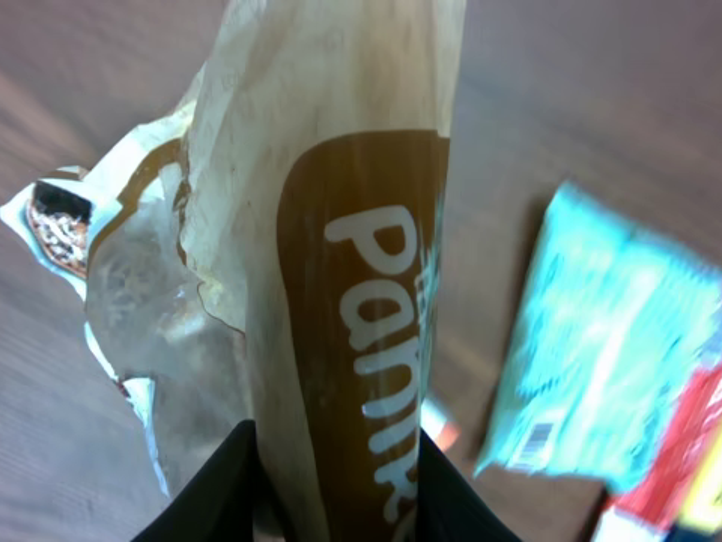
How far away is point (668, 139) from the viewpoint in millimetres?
218

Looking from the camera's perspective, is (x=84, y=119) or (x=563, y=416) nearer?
(x=84, y=119)

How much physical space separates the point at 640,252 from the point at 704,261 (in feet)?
0.159

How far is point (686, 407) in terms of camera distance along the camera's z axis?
0.779 ft

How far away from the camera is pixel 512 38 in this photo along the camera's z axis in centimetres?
20.0

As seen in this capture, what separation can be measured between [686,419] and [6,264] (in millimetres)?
313

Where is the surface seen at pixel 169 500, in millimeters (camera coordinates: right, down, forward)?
(-90, 108, 224)

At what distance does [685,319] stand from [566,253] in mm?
56

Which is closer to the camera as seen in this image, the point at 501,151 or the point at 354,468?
the point at 354,468

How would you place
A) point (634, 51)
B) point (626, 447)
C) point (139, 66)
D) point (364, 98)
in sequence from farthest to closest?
point (626, 447), point (634, 51), point (139, 66), point (364, 98)

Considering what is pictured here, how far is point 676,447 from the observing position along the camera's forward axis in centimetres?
24.0

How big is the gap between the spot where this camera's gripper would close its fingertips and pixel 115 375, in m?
0.151

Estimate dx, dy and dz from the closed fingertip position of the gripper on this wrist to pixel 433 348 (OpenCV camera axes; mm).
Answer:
(38, 1, 130)

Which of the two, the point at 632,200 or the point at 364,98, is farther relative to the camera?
the point at 632,200

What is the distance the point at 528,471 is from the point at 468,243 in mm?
121

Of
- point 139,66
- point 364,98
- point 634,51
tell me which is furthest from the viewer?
point 634,51

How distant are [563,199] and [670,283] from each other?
5.4 centimetres

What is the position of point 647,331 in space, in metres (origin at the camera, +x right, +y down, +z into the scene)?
(0.124, 0.026, 0.217)

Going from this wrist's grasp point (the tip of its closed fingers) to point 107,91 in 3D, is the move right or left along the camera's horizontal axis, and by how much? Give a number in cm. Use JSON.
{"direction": "left", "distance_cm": 9.4}

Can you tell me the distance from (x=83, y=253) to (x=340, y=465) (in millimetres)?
170

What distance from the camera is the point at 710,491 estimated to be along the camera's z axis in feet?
0.794

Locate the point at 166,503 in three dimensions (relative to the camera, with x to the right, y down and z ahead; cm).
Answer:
(-9.2, 11.0, 22.6)

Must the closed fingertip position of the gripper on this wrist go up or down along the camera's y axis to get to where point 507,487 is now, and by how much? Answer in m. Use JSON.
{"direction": "down", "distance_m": 0.073}

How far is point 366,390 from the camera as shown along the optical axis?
6.5 cm

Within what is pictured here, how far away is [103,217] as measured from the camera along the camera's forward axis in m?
0.190

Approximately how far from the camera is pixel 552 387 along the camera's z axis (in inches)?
8.79

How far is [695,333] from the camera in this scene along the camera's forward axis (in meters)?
0.217
